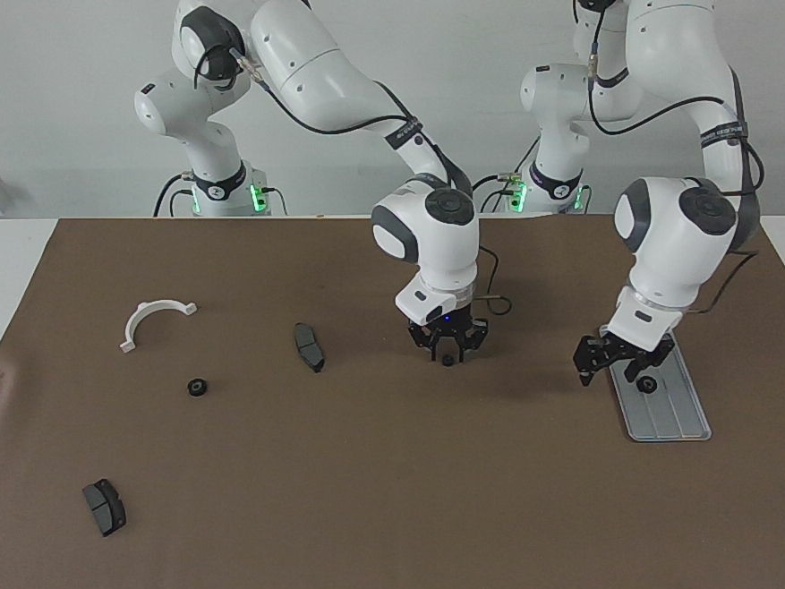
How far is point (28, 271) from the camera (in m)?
1.130
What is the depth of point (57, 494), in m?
0.862
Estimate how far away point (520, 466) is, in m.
0.903
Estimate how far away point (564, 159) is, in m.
1.251
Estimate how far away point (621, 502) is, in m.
0.874
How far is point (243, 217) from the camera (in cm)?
136.5
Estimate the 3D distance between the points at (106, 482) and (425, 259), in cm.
61.7
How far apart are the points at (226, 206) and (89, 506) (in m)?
0.742
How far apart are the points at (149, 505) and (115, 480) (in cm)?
7.5
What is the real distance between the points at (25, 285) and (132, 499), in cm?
54.0
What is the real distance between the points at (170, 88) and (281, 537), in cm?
84.9
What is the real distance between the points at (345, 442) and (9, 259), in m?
0.824
